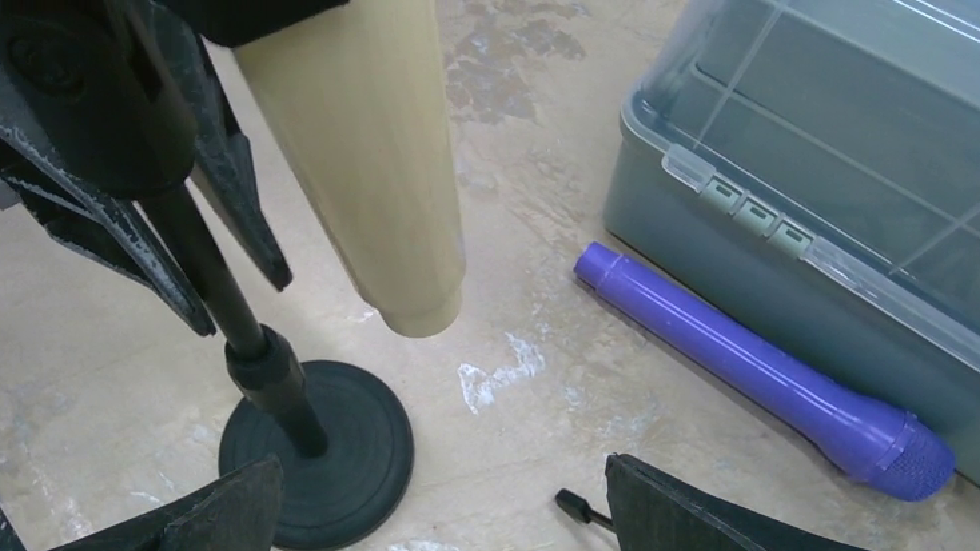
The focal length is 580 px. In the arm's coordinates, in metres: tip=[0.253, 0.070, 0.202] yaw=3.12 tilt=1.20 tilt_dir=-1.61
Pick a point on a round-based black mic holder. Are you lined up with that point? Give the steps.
Round-based black mic holder: at (345, 480)
Where the gripper would land, going straight down: (432, 549)
Offset right in the picture ≈ -0.049 m
Offset up in the picture ≈ 0.034 m
Picture right, in the arm's axes = (cos(yaw), sin(yaw)) = (cos(3.12), sin(3.12)) = (-1.000, 0.022)
Picture up, in the arm's axes = (-sin(yaw), cos(yaw)) = (-0.022, -1.000)
Move = offset right × picture right + offset up × picture up = -0.049 × (-1.000, 0.022) + 0.034 × (-0.022, -1.000) = (0.048, -0.035) m
Target = tip + move = (0.253, 0.070) + (0.048, -0.035) = (0.301, 0.035) m
Distance to move = √(0.048² + (-0.035)²) = 0.059 m
Lined up (within 0.02 m)? 0.059 ≥ 0.02, so no
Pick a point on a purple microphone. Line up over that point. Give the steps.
Purple microphone: at (884, 447)
Where the gripper would land, going straight down: (432, 549)
Offset right in the picture ≈ 0.241 m
Offset up in the picture ≈ 0.044 m
Picture right, in the arm's axes = (cos(yaw), sin(yaw)) = (cos(3.12), sin(3.12)) = (-1.000, 0.022)
Picture up, in the arm's axes = (-sin(yaw), cos(yaw)) = (-0.022, -1.000)
Move = offset right × picture right + offset up × picture up = 0.241 × (-1.000, 0.022) + 0.044 × (-0.022, -1.000) = (-0.242, -0.039) m
Target = tip + move = (0.253, 0.070) + (-0.242, -0.039) = (0.011, 0.031) m
Distance to move = √((-0.242)² + (-0.039)²) = 0.245 m
Already lined up (within 0.02 m)? 0.245 ≥ 0.02, so no
